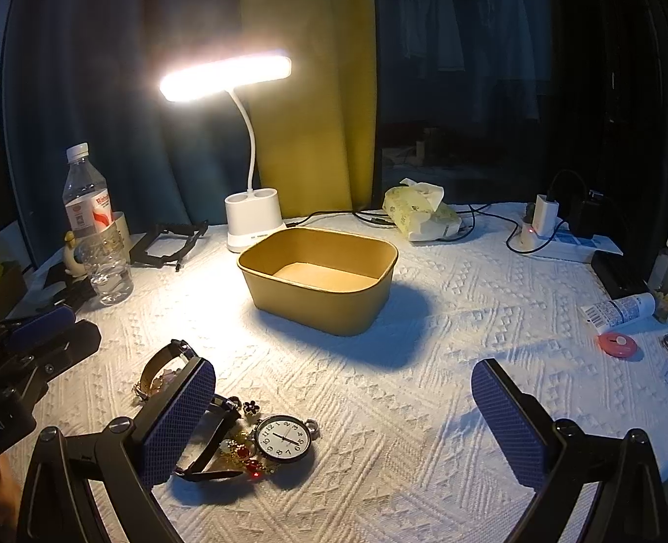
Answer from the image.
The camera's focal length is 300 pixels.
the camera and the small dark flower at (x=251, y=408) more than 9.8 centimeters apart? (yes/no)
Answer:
Yes.
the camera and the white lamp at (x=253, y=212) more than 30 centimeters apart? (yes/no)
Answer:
Yes.
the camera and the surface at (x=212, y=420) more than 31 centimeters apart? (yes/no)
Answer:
No.
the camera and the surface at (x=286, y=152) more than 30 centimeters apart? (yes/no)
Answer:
Yes.
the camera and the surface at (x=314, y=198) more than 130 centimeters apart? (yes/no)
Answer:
No.
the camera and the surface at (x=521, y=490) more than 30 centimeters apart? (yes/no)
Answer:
No.
